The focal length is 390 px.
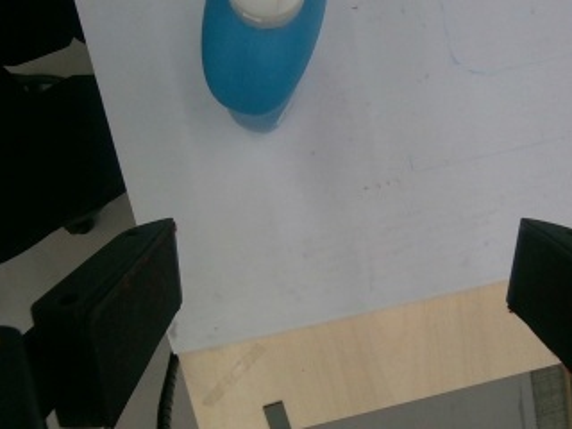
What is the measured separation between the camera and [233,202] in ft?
1.153

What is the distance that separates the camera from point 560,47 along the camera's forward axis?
33.8 cm

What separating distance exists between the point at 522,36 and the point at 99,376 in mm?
408

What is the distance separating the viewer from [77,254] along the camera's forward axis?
108.8 cm

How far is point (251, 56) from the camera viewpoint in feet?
0.555

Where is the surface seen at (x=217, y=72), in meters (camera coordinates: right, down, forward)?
(-0.031, -0.064, 0.177)

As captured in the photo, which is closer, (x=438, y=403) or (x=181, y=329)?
(x=181, y=329)

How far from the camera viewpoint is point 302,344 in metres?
0.377

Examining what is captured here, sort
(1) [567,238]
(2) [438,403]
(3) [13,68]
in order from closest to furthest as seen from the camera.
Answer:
(1) [567,238] < (3) [13,68] < (2) [438,403]

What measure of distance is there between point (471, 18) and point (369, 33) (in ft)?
0.303

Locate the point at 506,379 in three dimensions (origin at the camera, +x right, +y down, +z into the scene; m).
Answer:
(0.699, 0.524, 1.187)

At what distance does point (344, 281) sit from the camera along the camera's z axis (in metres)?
0.365

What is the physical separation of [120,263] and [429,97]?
1.084 feet

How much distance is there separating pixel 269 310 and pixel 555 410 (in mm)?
1336

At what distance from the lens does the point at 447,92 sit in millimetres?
341

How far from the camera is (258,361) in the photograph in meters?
0.379

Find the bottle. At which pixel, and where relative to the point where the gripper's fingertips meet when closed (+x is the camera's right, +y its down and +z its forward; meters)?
(260, 56), offset (-0.026, -0.075, 0.058)

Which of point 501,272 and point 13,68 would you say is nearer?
point 501,272
